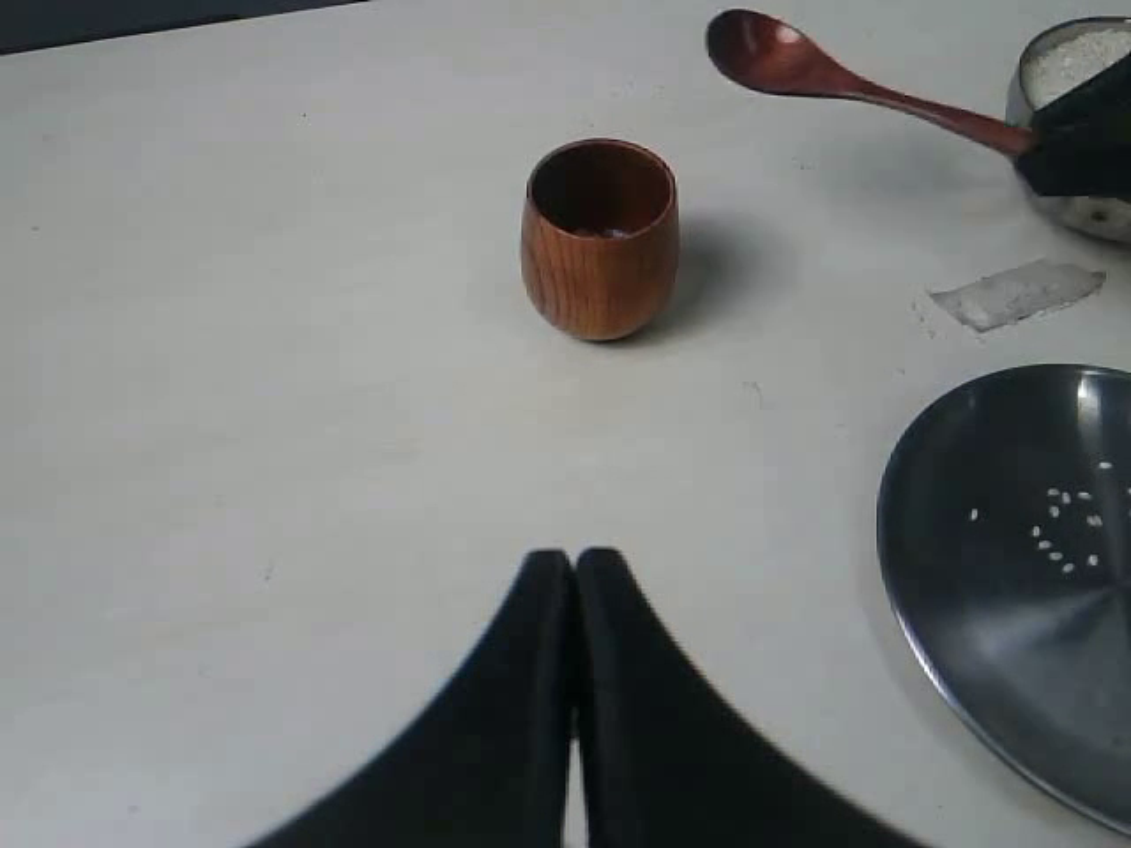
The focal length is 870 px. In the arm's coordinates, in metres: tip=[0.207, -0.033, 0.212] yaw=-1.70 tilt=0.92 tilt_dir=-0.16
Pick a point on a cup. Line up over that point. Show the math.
Cup: at (598, 216)
Going straight down, the gripper lands at: (540, 815)
Gap right in the image ≈ 0.024 m
Gap up in the image ≈ 0.262 m
Image right, in the arm's axes = (cos(yaw), sin(yaw)) = (cos(-1.70), sin(-1.70)) = (-0.129, -0.992)
Image up, in the arm's axes = (-sin(yaw), cos(yaw)) = (0.992, -0.129)
Move = gap right × image right + gap up × image up = 0.024 × (-0.129, -0.992) + 0.262 × (0.992, -0.129) = (0.257, -0.058) m
New position = tip + move = (0.207, -0.033) + (0.257, -0.058) = (0.464, -0.091) m
Distance to move = √(0.257² + (-0.058)²) = 0.263 m
Lined up already (within 0.02 m)? 0.263 ≥ 0.02, so no
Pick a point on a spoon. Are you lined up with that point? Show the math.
Spoon: at (755, 48)
Going straight down, the gripper lands at: (540, 815)
Gap right in the image ≈ 0.097 m
Gap up in the image ≈ 0.323 m
Image right, in the arm's axes = (cos(yaw), sin(yaw)) = (cos(-1.70), sin(-1.70)) = (-0.129, -0.992)
Image up, in the arm's axes = (-sin(yaw), cos(yaw)) = (0.992, -0.129)
Move = gap right × image right + gap up × image up = 0.097 × (-0.129, -0.992) + 0.323 × (0.992, -0.129) = (0.308, -0.138) m
New position = tip + move = (0.207, -0.033) + (0.308, -0.138) = (0.515, -0.171) m
Distance to move = √(0.308² + (-0.138)²) = 0.338 m
Lined up (within 0.02 m)? 0.338 ≥ 0.02, so no
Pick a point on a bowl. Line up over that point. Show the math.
Bowl: at (1098, 216)
Going straight down, the gripper lands at: (540, 815)
Gap right in the image ≈ 0.280 m
Gap up in the image ≈ 0.274 m
Image right, in the arm's axes = (cos(yaw), sin(yaw)) = (cos(-1.70), sin(-1.70)) = (-0.129, -0.992)
Image up, in the arm's axes = (-sin(yaw), cos(yaw)) = (0.992, -0.129)
Move = gap right × image right + gap up × image up = 0.280 × (-0.129, -0.992) + 0.274 × (0.992, -0.129) = (0.236, -0.313) m
New position = tip + move = (0.207, -0.033) + (0.236, -0.313) = (0.443, -0.346) m
Distance to move = √(0.236² + (-0.313)²) = 0.392 m
Lined up already (within 0.02 m)? 0.392 ≥ 0.02, so no
